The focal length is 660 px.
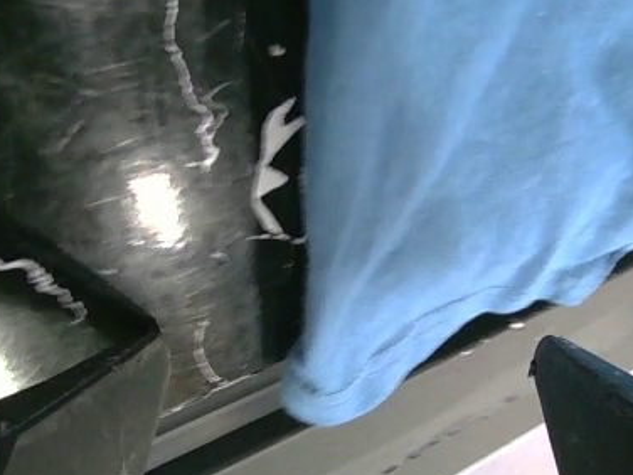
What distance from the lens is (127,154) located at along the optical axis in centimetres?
11.6

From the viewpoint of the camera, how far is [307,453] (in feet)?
0.752

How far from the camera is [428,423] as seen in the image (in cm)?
26.3

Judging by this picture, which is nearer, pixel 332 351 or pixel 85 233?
pixel 85 233

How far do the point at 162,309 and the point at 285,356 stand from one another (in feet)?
0.158

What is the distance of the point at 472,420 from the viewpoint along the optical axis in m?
0.284

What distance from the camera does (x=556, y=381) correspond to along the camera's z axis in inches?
5.13

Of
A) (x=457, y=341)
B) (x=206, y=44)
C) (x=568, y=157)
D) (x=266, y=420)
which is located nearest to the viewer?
(x=206, y=44)

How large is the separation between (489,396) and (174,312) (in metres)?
0.175

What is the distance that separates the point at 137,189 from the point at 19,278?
27 millimetres

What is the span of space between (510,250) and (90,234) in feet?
0.342

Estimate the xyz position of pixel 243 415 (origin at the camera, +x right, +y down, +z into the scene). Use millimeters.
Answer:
(-22, 53, 195)

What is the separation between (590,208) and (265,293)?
3.41 inches

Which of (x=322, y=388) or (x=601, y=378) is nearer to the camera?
(x=601, y=378)

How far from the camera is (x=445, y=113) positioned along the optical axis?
0.424 feet

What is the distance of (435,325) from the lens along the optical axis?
0.183 meters

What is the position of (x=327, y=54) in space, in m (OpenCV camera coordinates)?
(0.002, -0.031, 0.114)

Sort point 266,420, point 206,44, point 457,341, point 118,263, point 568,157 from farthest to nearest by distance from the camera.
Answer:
point 457,341 > point 266,420 > point 568,157 > point 118,263 > point 206,44

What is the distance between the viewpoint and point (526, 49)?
131 mm

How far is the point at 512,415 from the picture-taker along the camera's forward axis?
0.308m

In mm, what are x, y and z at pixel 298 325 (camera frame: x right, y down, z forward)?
(-5, 24, 176)

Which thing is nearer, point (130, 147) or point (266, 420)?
point (130, 147)
